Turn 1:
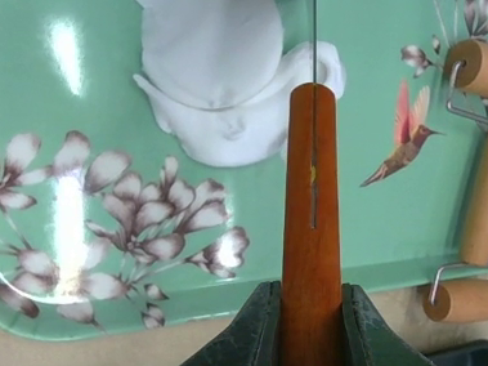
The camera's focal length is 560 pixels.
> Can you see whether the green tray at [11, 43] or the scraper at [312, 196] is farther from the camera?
green tray
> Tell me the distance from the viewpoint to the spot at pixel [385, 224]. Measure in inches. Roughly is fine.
14
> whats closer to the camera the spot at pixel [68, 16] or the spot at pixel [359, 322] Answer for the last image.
spot at pixel [359, 322]
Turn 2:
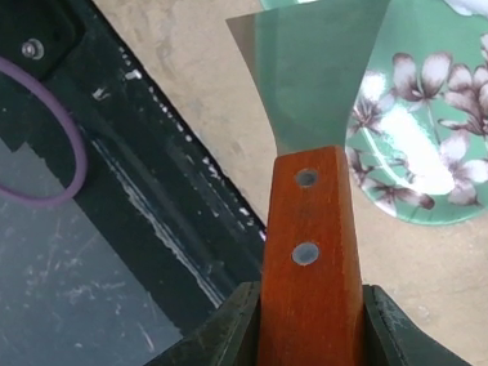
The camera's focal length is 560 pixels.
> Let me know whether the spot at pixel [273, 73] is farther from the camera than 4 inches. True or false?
True.
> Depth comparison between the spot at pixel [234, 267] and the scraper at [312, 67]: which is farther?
spot at pixel [234, 267]
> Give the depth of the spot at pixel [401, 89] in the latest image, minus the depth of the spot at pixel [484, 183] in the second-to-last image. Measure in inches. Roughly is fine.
-2
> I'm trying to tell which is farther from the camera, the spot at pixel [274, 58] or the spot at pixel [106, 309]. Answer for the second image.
spot at pixel [106, 309]
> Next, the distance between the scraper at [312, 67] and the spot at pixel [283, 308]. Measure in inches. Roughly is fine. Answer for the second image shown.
5
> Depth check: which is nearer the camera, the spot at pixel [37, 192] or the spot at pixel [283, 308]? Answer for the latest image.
spot at pixel [283, 308]
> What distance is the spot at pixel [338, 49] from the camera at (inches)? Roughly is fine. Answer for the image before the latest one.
12
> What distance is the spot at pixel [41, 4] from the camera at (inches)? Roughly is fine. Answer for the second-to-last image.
10
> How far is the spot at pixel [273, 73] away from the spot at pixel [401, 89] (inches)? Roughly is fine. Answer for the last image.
4
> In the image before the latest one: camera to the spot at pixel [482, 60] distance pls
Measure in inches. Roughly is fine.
12
